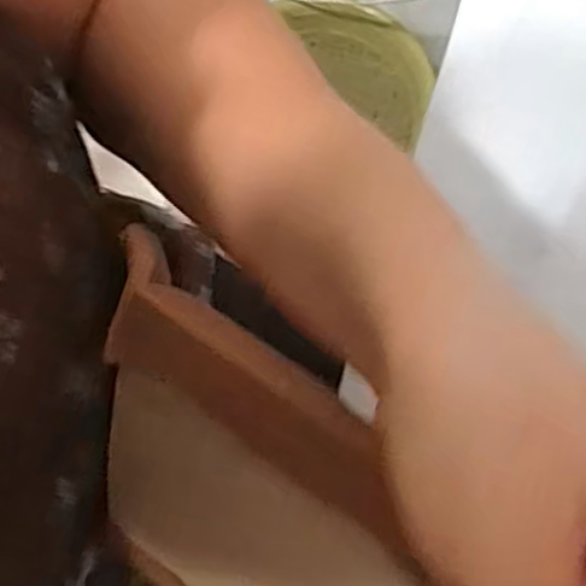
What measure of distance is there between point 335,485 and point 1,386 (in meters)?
0.093

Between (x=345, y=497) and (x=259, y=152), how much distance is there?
0.101 metres

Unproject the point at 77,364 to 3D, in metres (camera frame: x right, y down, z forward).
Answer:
(-0.064, 0.022, 0.239)

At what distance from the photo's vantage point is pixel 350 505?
20.8 cm

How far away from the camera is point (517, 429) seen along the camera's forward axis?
16.1cm

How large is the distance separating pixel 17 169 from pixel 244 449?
0.102 m

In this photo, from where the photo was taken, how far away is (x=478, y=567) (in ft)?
0.545

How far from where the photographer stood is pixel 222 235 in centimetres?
25.4

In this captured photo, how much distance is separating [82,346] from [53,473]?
0.130ft

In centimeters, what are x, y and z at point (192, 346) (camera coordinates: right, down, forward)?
(-2.8, 1.6, 22.6)

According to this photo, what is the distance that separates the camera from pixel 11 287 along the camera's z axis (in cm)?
21.7

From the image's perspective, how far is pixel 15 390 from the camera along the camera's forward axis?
0.720ft

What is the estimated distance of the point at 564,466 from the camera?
0.158 meters

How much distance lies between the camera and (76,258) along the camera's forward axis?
0.803 feet

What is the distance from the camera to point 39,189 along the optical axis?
238mm

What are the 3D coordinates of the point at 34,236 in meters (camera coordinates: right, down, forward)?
(-0.073, -0.015, 0.230)
